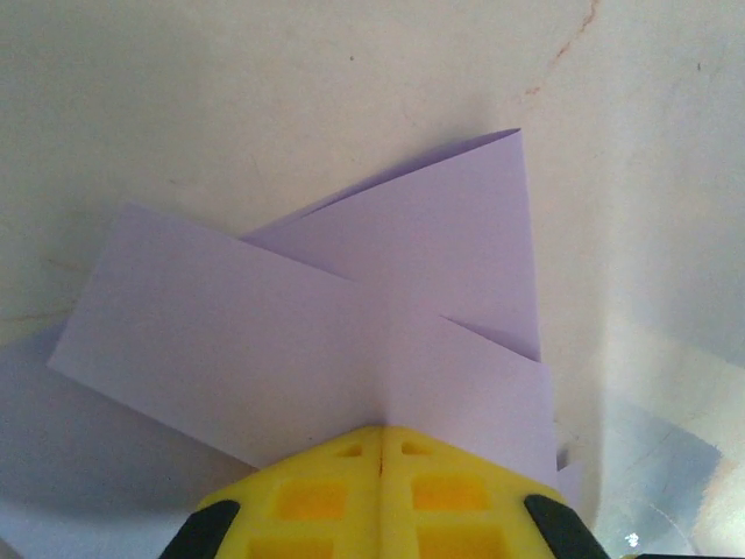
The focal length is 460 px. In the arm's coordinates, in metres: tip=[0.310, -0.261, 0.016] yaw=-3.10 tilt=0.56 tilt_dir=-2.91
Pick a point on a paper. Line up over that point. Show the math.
Paper: pixel (438, 239)
Going straight down, the gripper lands at: (376, 444)
Offset right in the picture ≈ 0.014 m
Offset up in the picture ≈ 0.042 m
Picture right, in the arm's axes = (cos(yaw), sin(yaw)) = (cos(-3.10), sin(-3.10)) = (-0.999, -0.042)
Picture up, in the arm's axes = (-sin(yaw), cos(yaw)) = (0.042, -0.999)
Move = offset right × picture right + offset up × picture up = 0.014 × (-0.999, -0.042) + 0.042 × (0.042, -0.999) = (-0.012, -0.043) m
Target = tip + move = (0.310, -0.261) + (-0.012, -0.043) = (0.298, -0.304) m
Distance to move = √((-0.012)² + (-0.043)²) = 0.045 m
Lined up before moving (within 0.02 m)? 0.045 ≥ 0.02, so no
